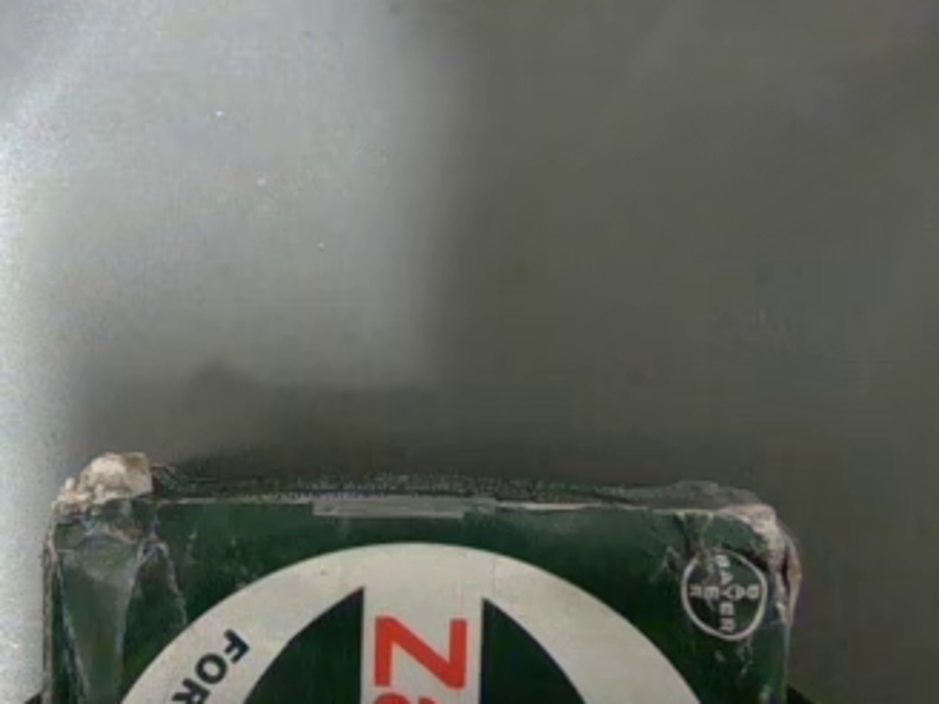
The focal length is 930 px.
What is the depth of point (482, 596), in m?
0.075
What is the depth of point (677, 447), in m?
0.101
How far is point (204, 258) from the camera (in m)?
0.102
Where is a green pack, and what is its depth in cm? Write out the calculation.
Position in the image: (419, 682)
Edges: (47, 688), (783, 702)
Size in the image = sqrt((783 - 47)^2 + (702 - 688)^2) = 736 px
Physical size ≈ 5.9 cm
Depth = focal length * physical size / size in the image = 930 * 5.9 / 736 = 7.5 cm
